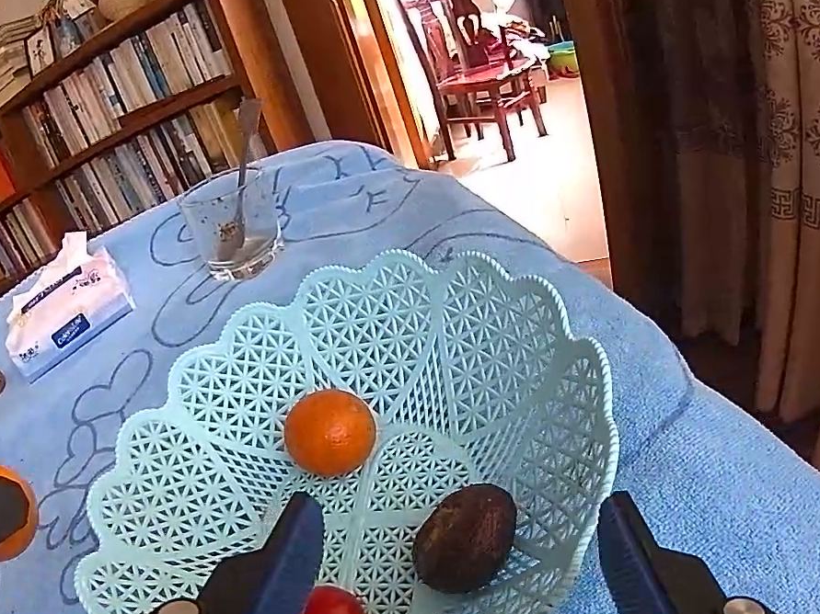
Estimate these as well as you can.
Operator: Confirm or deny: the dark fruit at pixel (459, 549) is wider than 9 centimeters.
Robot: No.
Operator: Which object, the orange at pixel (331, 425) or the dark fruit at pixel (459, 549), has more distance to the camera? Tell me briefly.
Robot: The orange, I'd say.
